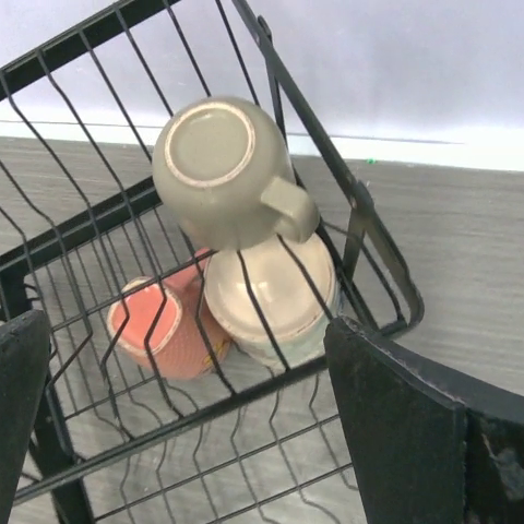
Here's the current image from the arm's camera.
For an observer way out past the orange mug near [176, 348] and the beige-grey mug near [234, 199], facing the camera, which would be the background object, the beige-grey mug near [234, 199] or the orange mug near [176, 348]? The beige-grey mug.
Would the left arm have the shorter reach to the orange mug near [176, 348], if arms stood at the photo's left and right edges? Yes.
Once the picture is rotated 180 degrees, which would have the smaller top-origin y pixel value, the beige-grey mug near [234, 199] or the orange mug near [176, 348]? The orange mug.
